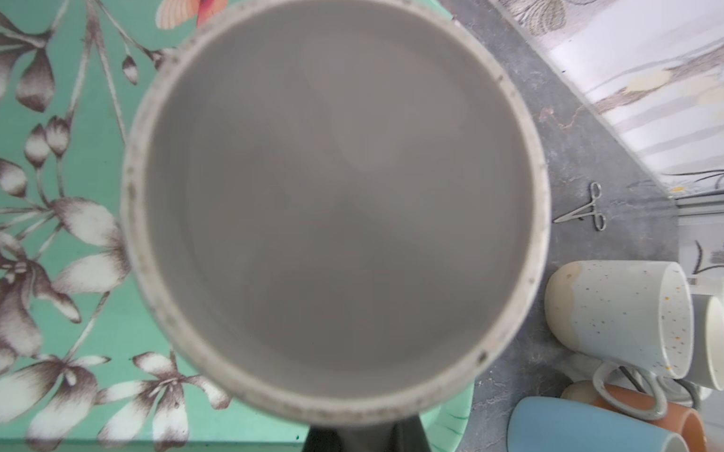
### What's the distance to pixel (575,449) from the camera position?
Somewhere near 227 millimetres.

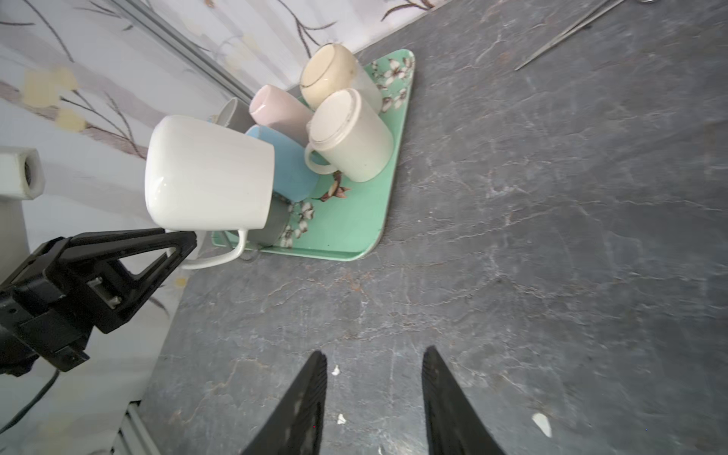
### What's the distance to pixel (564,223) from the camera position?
Somewhere near 208 millimetres.

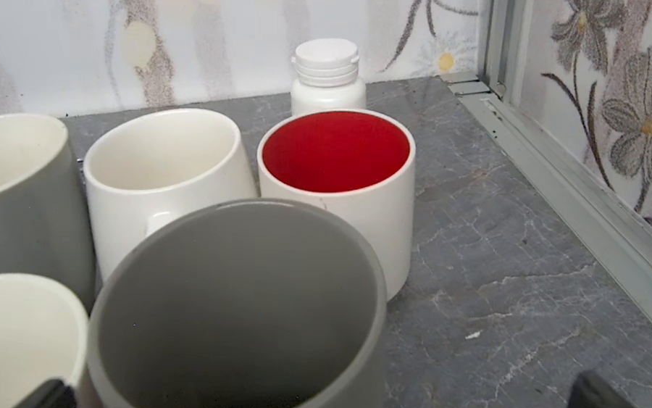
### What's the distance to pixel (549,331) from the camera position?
Somewhere near 269 millimetres.

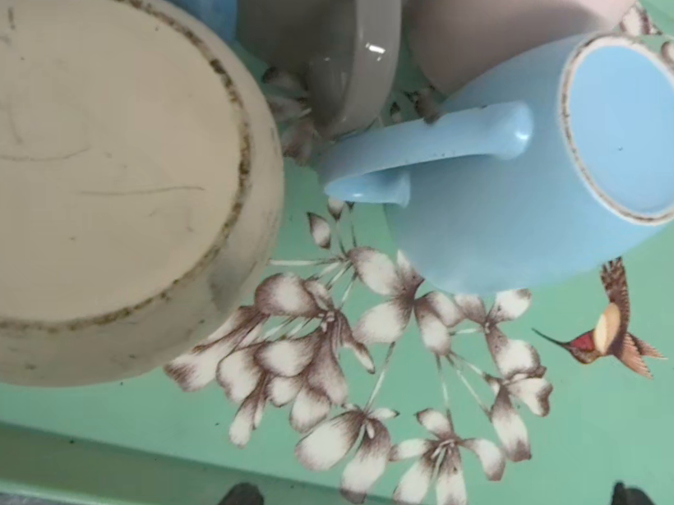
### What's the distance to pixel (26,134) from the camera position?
Somewhere near 116 millimetres.

